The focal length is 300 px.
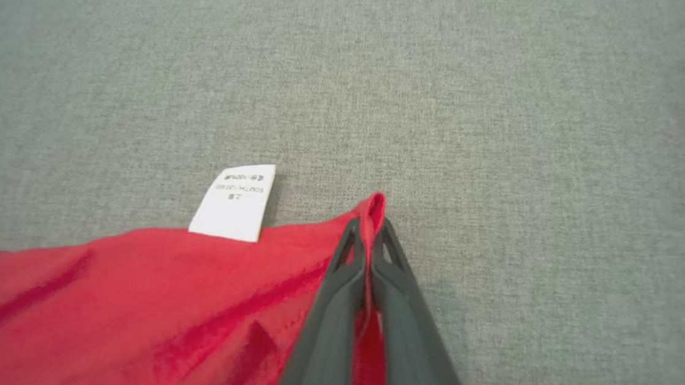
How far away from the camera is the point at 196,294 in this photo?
0.375 ft

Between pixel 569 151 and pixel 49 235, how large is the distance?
0.757ft

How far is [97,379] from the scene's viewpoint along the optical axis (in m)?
0.103

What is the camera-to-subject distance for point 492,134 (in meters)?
0.130

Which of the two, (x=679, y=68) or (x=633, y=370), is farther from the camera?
(x=679, y=68)

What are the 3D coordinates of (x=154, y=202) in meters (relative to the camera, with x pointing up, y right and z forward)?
(-0.005, -0.081, 0.132)

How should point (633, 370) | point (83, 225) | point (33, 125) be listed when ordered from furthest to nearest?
point (33, 125)
point (83, 225)
point (633, 370)

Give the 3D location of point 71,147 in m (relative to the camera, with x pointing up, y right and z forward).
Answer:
(0.022, -0.130, 0.146)

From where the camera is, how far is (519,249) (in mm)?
114

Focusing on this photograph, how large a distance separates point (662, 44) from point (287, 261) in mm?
216

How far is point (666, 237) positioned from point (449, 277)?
0.092 meters

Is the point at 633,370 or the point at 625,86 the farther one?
the point at 625,86

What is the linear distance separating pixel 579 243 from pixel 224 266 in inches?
5.48

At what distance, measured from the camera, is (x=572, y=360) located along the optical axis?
0.332ft

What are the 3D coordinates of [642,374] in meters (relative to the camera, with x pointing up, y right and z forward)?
(-0.066, 0.109, 0.097)

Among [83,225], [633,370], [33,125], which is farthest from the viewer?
[33,125]

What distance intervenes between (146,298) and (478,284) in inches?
4.97

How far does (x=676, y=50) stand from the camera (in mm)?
141

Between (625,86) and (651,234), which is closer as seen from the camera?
(651,234)

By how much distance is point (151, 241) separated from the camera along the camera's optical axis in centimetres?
12.1

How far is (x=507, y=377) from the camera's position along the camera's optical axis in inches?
4.00

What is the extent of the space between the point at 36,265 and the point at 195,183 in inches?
2.72

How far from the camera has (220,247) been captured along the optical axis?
11.9 cm
